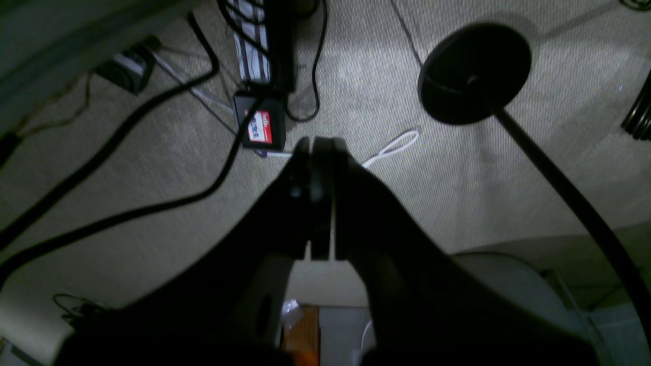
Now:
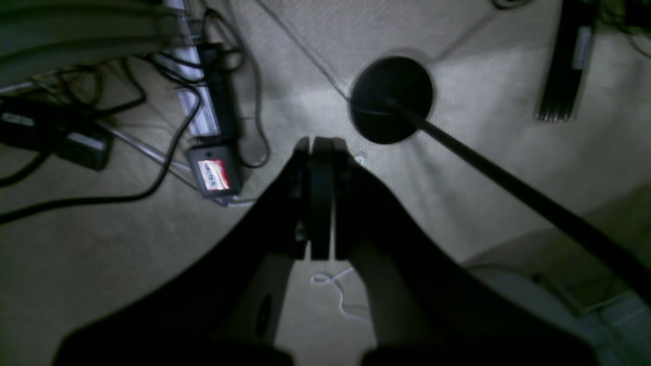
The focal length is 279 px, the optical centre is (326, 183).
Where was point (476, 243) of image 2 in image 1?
[501, 233]
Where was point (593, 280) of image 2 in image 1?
[598, 284]
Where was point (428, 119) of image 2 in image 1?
[508, 104]
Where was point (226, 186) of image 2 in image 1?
[268, 139]
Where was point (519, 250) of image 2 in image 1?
[540, 247]
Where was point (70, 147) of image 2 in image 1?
[110, 65]
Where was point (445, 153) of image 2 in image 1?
[508, 143]
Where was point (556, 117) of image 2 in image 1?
[645, 130]
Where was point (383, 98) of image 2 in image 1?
[464, 72]
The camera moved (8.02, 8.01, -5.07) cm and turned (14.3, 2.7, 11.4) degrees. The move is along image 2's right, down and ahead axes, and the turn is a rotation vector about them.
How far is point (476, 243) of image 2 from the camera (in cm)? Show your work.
In image 1: (501, 233)
Lens distortion: small
Corrected for the turn = (501, 233) rotated by (-14.3, -2.7, -11.4) degrees = (507, 270)
Shift in x = 507 − 476 = 31 px
Pixels from centre = 507 − 326 = 181 px
Depth = (focal length × move right − pixels from centre × move ahead) ÷ shift = (279 × 8.02 − 181 × (-5.07)) ÷ 31 = (2237.58 − (-917.67)) ÷ 31 = 3155.25 ÷ 31 = 101.8 cm
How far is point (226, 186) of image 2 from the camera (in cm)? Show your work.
In image 1: (268, 139)
Lens distortion: small
Corrected for the turn = (268, 139) rotated by (-14.3, -2.7, -11.4) degrees = (254, 222)
Shift in y = 222 − 186 = 36 px
Pixels from centre = 222 − 183 = 39 px
Depth = (focal length × move down − pixels from centre × move ahead) ÷ shift = (279 × 8.01 − 39 × (-5.07)) ÷ 36 = (2234.79 − (-197.73)) ÷ 36 = 2432.52 ÷ 36 = 67.6 cm
